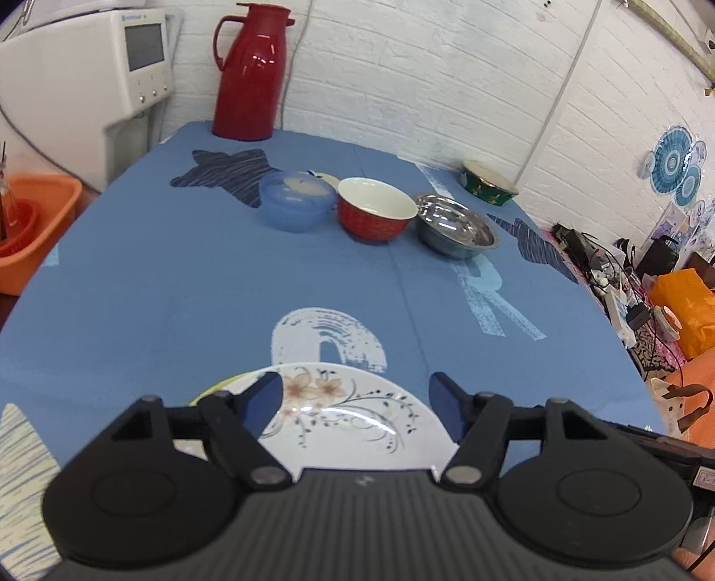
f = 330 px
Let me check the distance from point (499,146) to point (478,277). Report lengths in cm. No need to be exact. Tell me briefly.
Best guess: 54 centimeters.
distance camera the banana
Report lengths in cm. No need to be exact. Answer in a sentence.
This image doesn't seem to have a banana in it.
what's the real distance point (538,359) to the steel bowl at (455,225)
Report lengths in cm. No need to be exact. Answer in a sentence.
That's roughly 25 centimeters.
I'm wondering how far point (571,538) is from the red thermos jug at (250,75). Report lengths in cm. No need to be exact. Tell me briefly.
About 72 centimeters.
